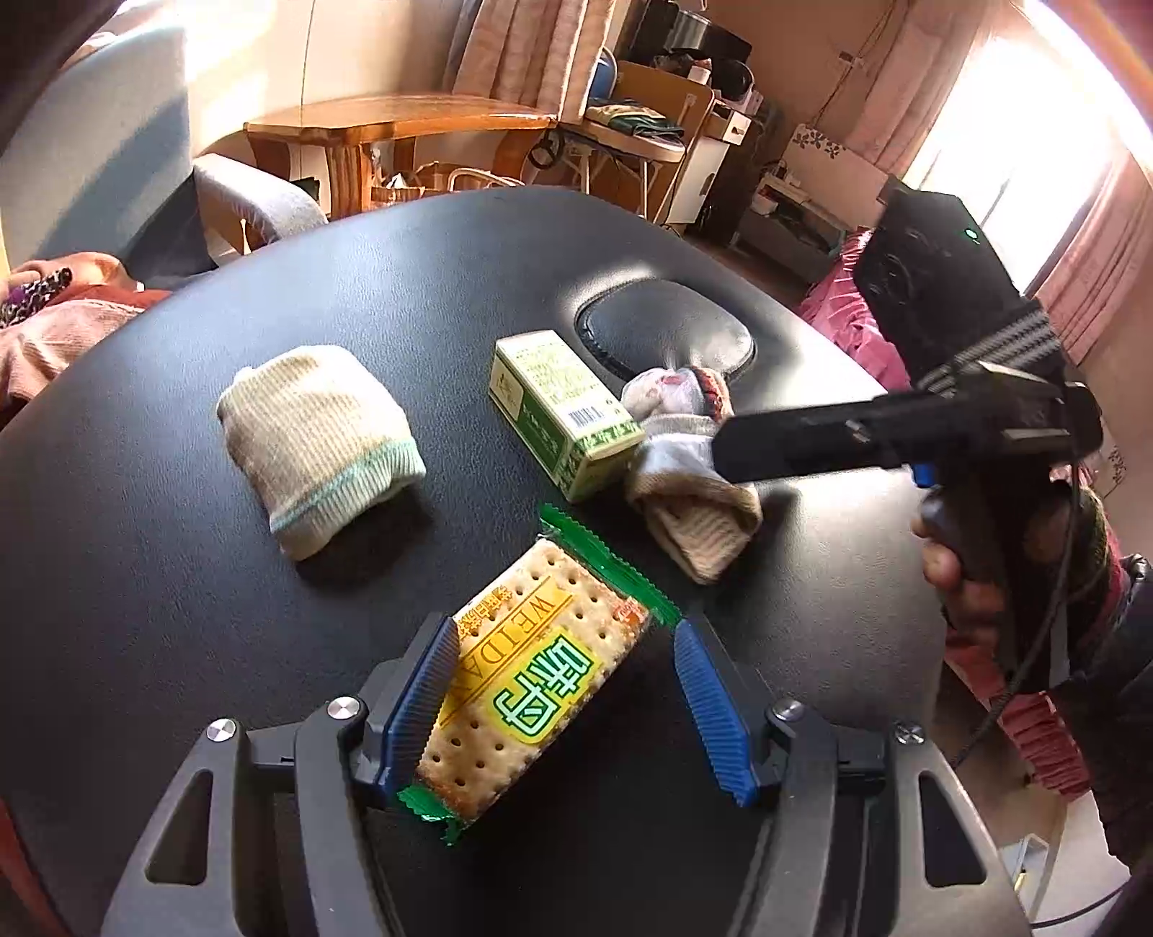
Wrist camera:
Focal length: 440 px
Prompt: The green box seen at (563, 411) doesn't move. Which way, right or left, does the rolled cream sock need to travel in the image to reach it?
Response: Right.

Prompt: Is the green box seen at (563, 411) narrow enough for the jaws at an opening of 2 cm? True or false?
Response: False.

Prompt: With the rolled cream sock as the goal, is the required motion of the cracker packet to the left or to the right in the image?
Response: Left.

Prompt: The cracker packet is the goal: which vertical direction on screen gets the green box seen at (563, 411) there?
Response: Down.

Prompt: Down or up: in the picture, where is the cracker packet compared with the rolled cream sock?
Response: Down.

